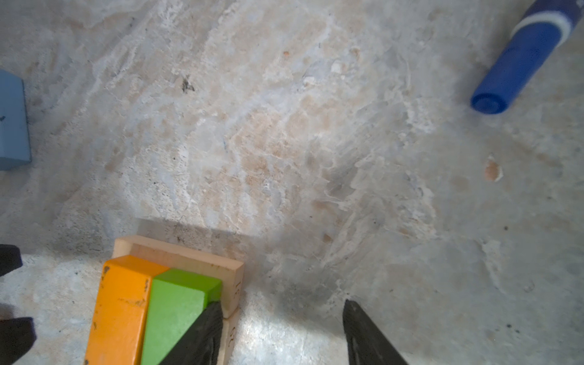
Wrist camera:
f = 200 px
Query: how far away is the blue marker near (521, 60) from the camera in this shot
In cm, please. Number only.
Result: 8.8
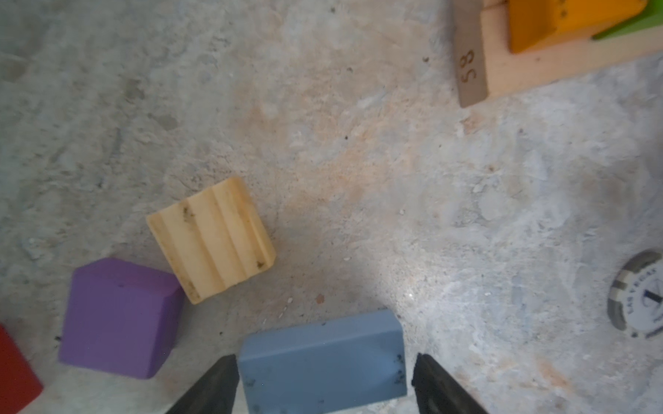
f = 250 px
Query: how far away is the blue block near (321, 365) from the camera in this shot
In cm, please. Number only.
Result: 8.6
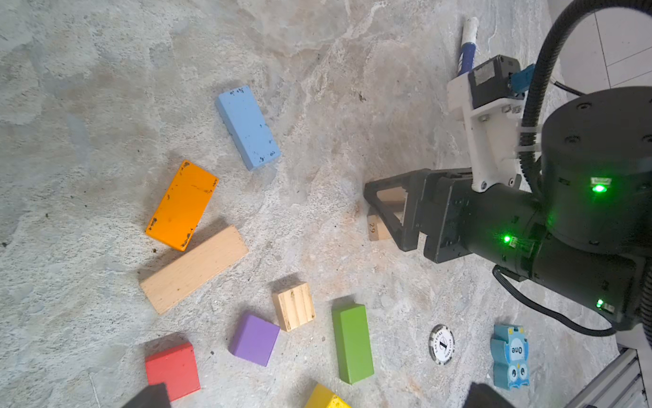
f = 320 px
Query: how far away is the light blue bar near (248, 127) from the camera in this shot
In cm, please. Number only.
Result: 26.7
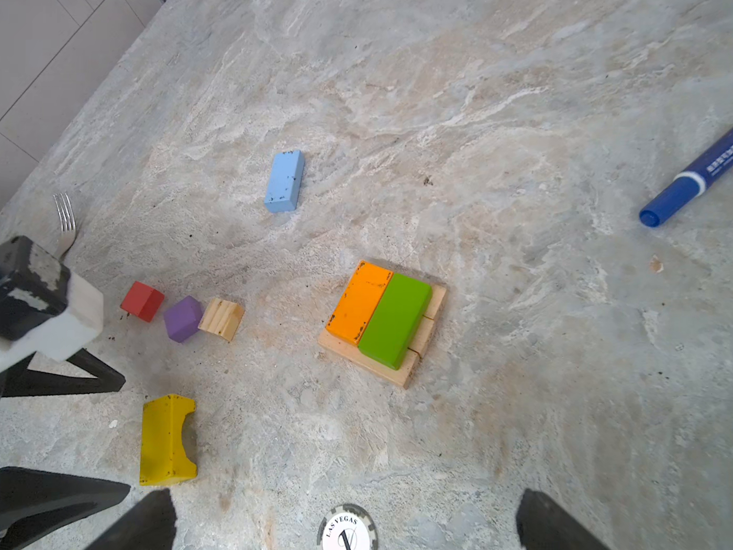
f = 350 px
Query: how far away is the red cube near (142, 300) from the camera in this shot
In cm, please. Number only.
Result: 33.3
